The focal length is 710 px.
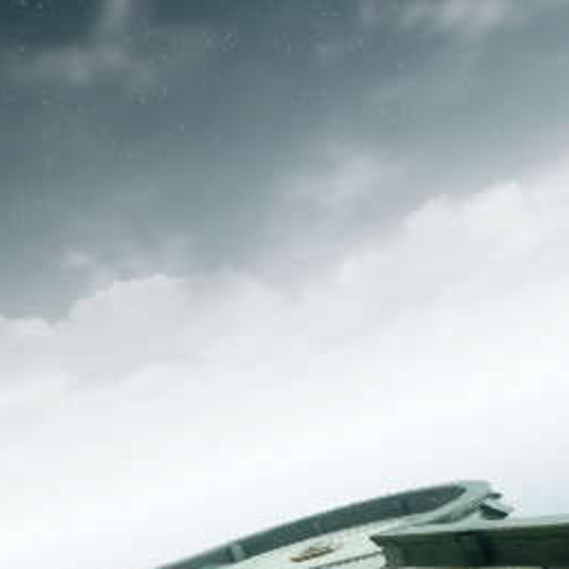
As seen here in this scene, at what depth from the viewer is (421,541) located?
57.5 feet

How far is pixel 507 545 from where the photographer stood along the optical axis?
15.3 meters

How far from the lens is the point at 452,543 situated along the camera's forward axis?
16.7m

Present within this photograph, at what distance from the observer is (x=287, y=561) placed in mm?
24376
